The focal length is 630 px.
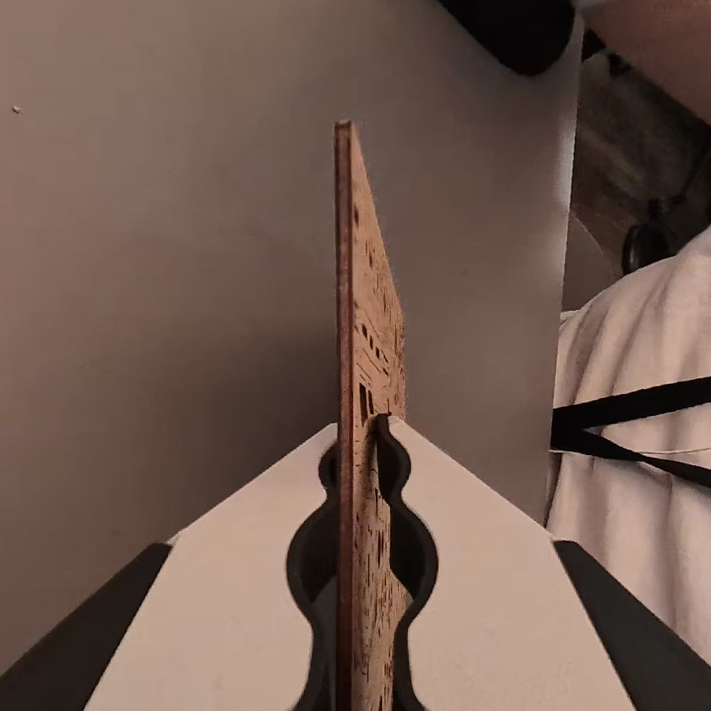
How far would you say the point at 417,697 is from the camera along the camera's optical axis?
6.5cm

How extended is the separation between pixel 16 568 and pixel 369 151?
22.3cm

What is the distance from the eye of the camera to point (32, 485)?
19.5 centimetres

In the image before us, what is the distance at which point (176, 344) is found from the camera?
9.20 inches

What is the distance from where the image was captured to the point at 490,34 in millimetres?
362

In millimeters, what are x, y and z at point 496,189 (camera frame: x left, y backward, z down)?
(-77, -362, -83)

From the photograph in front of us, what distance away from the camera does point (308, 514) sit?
9.9 centimetres

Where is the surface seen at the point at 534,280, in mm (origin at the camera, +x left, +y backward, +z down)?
(-103, -372, -37)

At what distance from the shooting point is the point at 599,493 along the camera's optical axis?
0.34m

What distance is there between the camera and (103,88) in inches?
9.29

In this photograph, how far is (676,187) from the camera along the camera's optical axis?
207.9 centimetres

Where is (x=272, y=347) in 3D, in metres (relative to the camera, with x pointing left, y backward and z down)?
(0.032, -0.258, 0.000)

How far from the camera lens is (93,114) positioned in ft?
0.76
